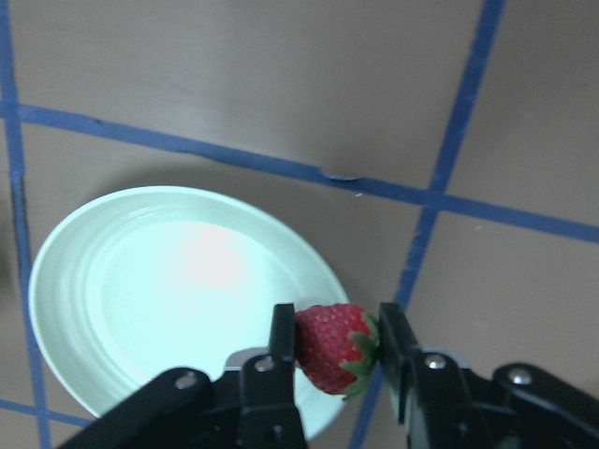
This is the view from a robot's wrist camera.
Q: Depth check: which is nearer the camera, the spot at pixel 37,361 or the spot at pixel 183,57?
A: The spot at pixel 183,57
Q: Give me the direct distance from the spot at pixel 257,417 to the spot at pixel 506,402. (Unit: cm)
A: About 5.9 centimeters
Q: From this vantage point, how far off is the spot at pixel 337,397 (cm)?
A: About 26.8 centimeters
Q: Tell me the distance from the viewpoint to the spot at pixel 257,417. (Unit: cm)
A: About 8.4 centimeters
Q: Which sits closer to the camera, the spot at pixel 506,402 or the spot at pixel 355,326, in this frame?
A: The spot at pixel 506,402
